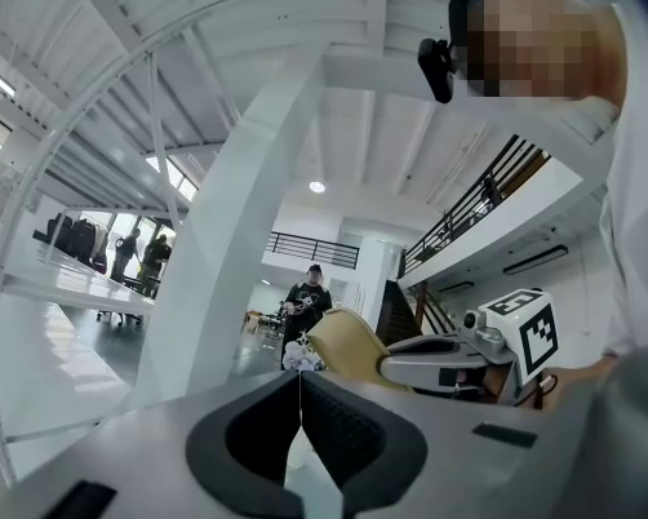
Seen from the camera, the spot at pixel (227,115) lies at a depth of 27 inches.
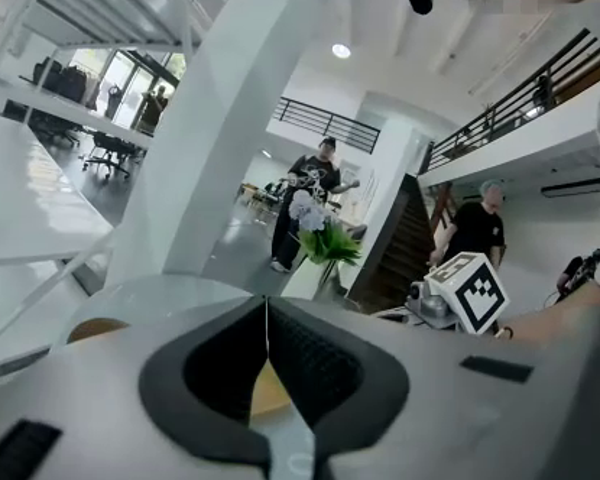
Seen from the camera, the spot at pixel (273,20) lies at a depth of 15 inches.
